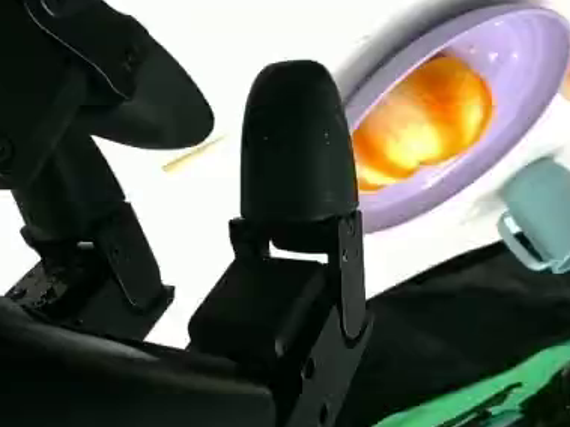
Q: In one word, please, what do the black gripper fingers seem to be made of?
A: Plastic
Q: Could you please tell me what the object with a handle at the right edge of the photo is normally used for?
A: It is normally used for holding drinks.
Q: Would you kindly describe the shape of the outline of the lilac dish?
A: The lilac dish has a rounded outline that looks oval from this angle.
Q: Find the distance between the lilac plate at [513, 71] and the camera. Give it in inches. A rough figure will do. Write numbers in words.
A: sixteen inches
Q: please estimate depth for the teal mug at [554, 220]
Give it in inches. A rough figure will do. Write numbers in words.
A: twenty-two inches
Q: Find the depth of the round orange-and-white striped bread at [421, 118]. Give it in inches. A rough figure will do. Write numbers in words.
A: thirteen inches
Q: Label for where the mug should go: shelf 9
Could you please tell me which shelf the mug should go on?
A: Shelf 9
